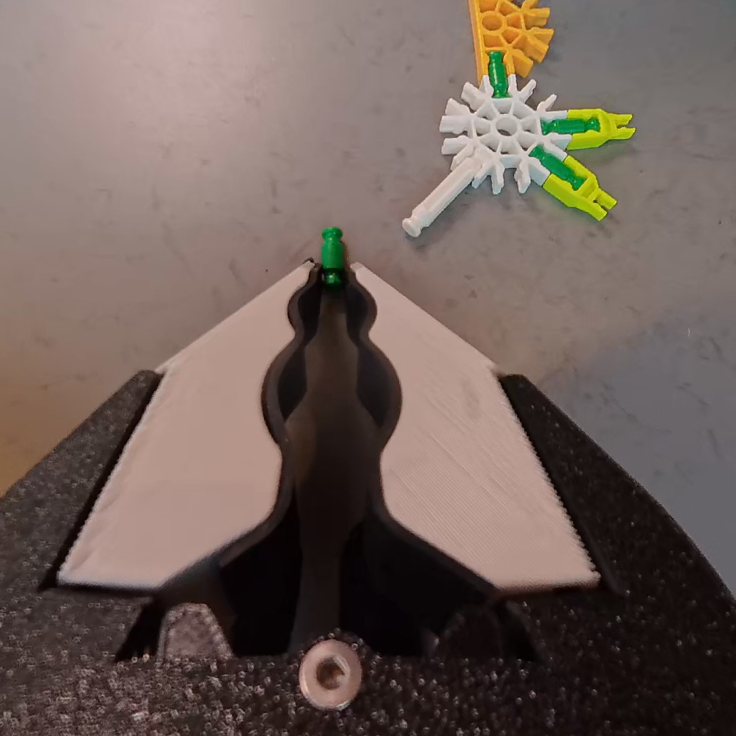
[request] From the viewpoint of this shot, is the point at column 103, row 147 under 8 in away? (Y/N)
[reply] Y
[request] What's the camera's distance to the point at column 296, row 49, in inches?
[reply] 6.6 in
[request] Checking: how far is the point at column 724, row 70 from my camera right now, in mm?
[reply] 173 mm
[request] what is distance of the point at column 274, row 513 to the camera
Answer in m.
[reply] 0.073 m
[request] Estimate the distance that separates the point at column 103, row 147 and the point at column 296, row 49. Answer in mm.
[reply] 69 mm
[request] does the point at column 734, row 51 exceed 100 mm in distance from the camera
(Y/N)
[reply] Y
